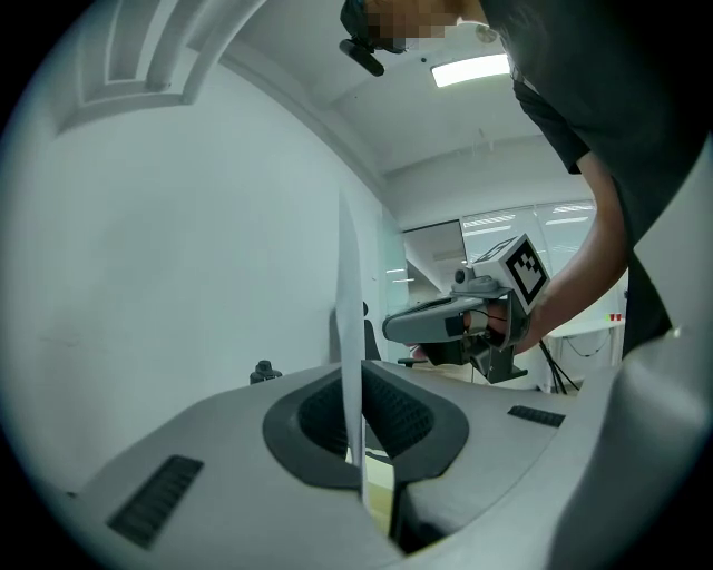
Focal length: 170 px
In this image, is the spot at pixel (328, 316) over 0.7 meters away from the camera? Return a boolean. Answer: true
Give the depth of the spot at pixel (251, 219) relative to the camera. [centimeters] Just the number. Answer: 75
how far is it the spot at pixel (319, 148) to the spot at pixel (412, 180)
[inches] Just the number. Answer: 69
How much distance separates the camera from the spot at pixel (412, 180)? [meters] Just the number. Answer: 2.36
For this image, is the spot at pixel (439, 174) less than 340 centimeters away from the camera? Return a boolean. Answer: true
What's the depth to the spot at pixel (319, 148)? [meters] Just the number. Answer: 1.19
